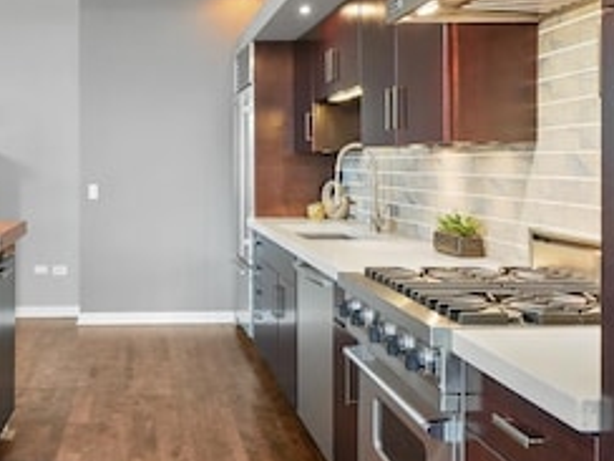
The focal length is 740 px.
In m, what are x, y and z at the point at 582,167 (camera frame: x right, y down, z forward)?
(0.82, -0.21, 2.51)

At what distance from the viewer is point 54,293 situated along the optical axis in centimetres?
612

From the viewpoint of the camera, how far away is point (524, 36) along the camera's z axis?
2.73 meters

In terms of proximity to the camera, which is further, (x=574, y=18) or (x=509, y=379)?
(x=574, y=18)

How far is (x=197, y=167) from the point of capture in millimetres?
6107

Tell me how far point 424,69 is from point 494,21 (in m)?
0.31

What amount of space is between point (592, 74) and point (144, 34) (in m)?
4.29

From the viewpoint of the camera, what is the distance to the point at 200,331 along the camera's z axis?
5866 mm

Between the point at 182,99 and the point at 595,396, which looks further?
the point at 182,99

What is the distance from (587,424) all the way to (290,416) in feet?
9.28

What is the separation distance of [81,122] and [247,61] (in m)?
1.63

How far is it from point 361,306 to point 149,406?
6.32ft

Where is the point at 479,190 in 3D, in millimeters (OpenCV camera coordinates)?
(673, -179, 3250)

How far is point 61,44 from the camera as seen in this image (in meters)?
5.99

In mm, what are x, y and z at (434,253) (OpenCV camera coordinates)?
(500, 83, 3317)

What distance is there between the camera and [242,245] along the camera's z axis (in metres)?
5.58

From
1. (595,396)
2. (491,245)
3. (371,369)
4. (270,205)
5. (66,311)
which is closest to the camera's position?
(595,396)

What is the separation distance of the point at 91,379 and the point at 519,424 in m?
3.38

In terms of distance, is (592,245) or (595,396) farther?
(592,245)

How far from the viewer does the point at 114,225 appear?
6.00 m

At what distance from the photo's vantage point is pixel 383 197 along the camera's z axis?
440 centimetres

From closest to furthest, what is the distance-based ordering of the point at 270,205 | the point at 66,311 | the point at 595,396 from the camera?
the point at 595,396 → the point at 270,205 → the point at 66,311

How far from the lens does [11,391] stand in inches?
133
